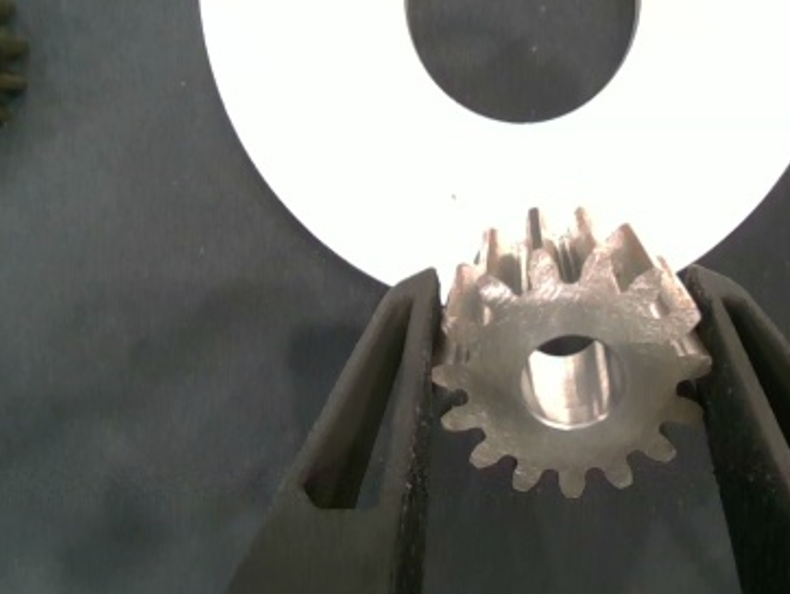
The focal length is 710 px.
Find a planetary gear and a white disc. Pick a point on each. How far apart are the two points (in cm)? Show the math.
Planetary gear: at (575, 378), depth ≈ 11.6 cm
White disc: at (400, 171), depth ≈ 15.9 cm
Gap across the image ≈ 5.5 cm
Depth gap = 15.9 - 11.6 = 4.3 cm
Straight-line distance = √(gap across the image² + depth gap²) = √(5.5² + 4.3²) = 7.0 cm
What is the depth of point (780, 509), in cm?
7.8
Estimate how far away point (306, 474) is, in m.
0.079
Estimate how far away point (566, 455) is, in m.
0.110
